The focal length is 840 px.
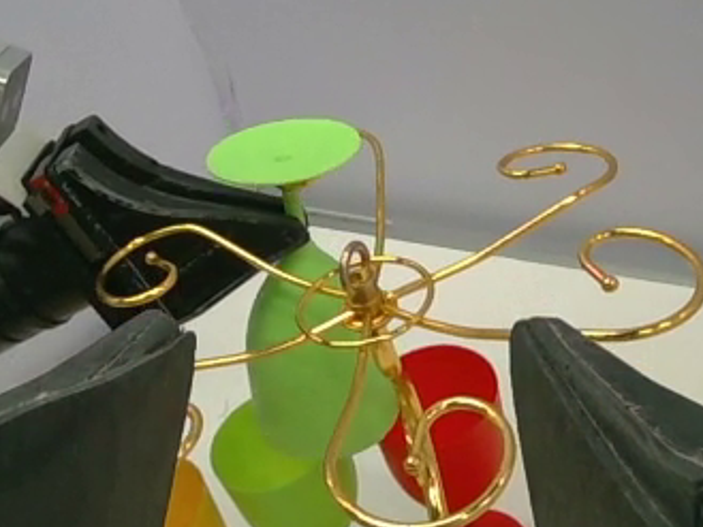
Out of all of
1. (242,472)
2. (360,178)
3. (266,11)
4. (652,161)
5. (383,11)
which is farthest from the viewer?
(360,178)

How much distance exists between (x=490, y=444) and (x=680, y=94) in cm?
36.0

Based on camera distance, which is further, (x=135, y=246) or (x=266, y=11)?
(x=266, y=11)

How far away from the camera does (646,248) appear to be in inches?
32.00

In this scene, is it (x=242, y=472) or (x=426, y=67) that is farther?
(x=426, y=67)

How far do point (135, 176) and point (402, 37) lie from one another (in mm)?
488

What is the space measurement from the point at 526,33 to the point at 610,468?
68.8cm

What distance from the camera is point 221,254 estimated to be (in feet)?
1.28

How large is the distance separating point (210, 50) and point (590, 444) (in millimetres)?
956

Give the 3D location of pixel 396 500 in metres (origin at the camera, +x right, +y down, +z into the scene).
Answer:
(0.035, 0.184, 0.660)

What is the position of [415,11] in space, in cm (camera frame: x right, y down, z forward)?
(6.1, -23.9, 78.5)

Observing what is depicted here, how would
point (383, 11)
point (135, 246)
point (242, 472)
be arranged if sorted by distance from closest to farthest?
point (135, 246) < point (242, 472) < point (383, 11)

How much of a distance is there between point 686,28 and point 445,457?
1.286 feet

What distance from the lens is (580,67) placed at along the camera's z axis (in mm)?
723

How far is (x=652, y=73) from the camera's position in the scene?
0.69m

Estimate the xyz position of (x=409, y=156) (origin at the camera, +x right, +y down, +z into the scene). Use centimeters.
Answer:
(6.4, -11.9, 92.6)

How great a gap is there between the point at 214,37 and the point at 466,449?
651mm

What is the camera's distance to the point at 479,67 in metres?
0.79

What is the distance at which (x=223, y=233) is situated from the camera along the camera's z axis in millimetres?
383

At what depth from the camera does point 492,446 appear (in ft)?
1.67

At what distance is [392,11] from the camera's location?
80.0cm

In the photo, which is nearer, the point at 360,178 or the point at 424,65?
the point at 424,65

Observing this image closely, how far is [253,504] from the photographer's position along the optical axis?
498mm
